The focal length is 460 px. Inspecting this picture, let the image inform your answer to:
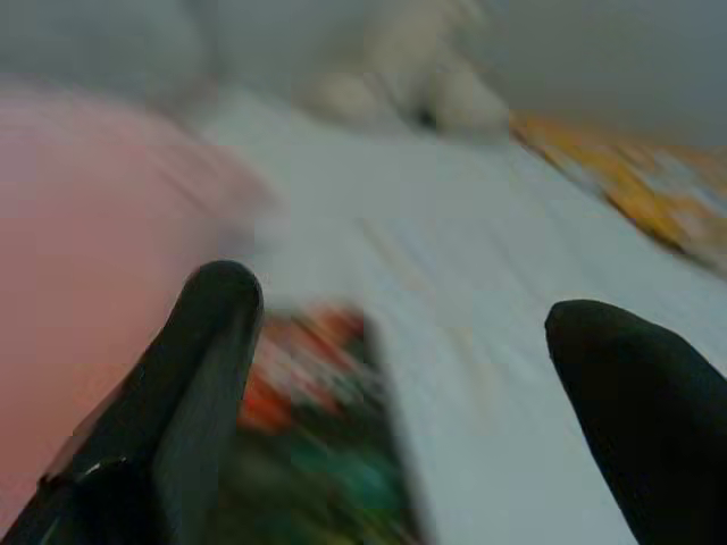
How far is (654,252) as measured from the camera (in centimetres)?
65.9

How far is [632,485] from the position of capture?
7.5 cm

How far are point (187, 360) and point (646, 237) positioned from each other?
0.786m

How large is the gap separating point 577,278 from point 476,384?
0.880ft

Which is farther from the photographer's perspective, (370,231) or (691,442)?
(370,231)

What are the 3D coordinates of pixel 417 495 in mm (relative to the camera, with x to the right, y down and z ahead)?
(27, 120, 250)

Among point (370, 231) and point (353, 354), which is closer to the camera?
point (353, 354)

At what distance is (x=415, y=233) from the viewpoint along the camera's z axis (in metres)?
0.554

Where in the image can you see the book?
[319, 453]

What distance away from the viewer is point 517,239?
60.4 cm

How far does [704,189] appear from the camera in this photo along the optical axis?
1013mm

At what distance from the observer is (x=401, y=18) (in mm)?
1020

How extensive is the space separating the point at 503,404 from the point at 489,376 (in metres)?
0.029

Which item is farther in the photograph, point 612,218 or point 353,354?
point 612,218

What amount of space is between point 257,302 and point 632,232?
0.756m

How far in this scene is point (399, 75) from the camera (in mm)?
1033

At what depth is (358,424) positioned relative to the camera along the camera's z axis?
0.880 ft

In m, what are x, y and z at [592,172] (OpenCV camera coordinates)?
(0.473, -0.214, 0.967)
